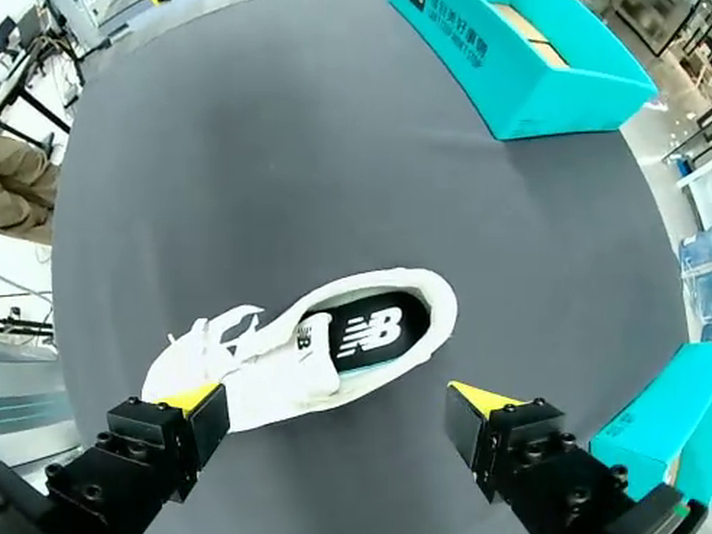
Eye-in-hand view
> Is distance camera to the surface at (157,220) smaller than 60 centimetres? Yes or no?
yes
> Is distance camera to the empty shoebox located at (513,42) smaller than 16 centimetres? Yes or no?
no
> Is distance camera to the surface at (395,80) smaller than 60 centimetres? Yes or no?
yes
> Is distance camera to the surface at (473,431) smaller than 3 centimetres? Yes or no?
no
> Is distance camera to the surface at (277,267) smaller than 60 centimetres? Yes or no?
yes
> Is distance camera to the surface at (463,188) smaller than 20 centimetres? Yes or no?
no
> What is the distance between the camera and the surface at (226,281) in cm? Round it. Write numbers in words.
twenty-nine centimetres
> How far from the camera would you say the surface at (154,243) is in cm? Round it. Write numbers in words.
twenty-nine centimetres
